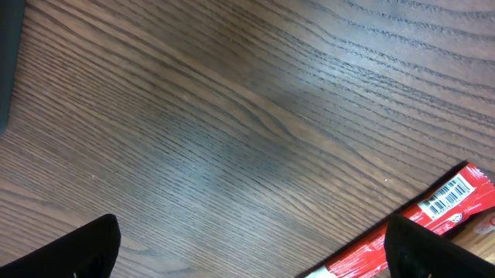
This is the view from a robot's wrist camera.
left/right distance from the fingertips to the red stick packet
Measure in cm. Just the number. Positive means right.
+14.6
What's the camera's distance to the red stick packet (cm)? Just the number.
16.8
